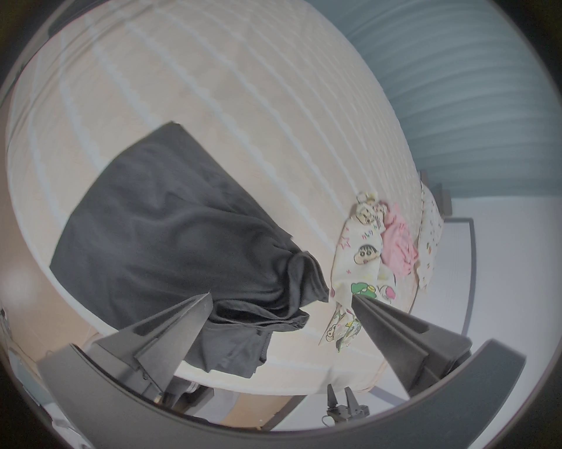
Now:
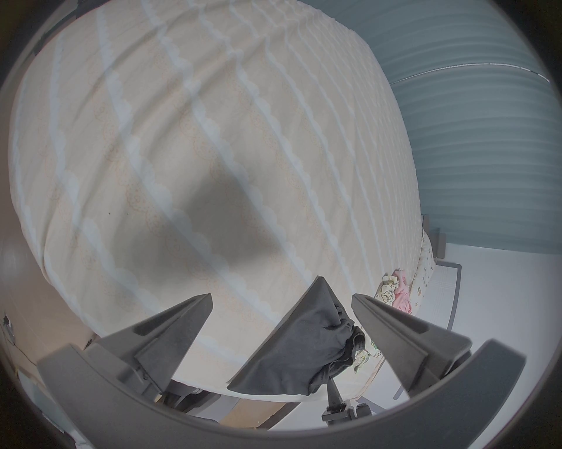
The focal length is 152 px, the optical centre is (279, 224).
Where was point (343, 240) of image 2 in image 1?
[223, 95]
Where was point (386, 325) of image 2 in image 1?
on the gripper
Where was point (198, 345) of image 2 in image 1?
out of view
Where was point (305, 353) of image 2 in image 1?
[148, 249]
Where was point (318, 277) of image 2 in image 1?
[172, 124]
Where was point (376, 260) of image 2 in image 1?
[326, 156]
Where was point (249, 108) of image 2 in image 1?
out of view
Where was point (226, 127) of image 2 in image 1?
out of view
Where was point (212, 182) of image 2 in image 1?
out of view
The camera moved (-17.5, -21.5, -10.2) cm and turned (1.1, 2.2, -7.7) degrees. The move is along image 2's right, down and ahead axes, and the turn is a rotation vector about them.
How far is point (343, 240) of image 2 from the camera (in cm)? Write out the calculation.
In image 1: (223, 95)
Lens distortion: too large to triangulate
Depth ≈ 26.5 cm
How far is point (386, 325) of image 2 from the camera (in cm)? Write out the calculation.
In image 1: it moves with the camera, so can't triangulate
Depth ≈ 5.5 cm
